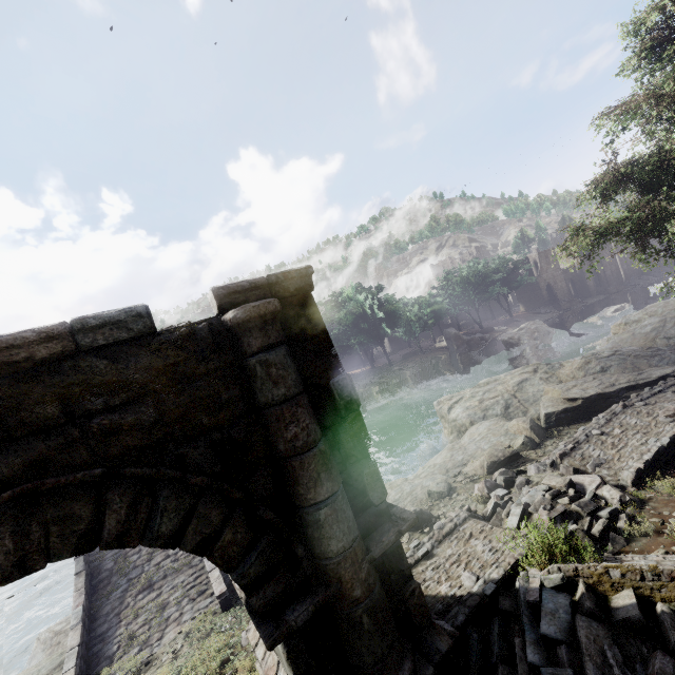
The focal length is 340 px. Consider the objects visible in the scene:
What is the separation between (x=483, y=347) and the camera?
48.2 meters

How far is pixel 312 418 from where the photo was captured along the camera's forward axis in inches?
164

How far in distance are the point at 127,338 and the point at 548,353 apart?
39.8 m

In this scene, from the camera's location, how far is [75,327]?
3.25m

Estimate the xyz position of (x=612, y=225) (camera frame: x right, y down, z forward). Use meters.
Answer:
(9.72, -3.98, 11.95)

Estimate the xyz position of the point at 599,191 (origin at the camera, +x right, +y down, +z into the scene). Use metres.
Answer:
(9.94, -5.54, 12.80)

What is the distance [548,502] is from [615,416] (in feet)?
16.4

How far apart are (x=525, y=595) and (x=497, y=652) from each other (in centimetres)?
96

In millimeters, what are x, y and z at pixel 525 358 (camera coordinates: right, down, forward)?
(20465, 2236, 36688)

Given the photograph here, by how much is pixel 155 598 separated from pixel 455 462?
1110 cm

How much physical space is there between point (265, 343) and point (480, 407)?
15565 millimetres

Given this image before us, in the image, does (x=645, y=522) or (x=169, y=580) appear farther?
(x=169, y=580)

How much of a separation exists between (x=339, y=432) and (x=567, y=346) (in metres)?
41.2

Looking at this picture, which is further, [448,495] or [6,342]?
[448,495]

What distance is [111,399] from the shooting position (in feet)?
11.0

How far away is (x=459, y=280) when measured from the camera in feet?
184

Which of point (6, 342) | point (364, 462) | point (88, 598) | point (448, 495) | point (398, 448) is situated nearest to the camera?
point (6, 342)

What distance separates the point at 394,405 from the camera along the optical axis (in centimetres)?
3284

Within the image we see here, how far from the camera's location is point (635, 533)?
6121mm

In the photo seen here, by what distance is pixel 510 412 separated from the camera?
15992 millimetres

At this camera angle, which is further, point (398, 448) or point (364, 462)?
point (398, 448)

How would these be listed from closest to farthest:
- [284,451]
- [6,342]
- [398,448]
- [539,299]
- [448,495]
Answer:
1. [6,342]
2. [284,451]
3. [448,495]
4. [398,448]
5. [539,299]

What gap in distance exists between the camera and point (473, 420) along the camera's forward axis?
1645 centimetres
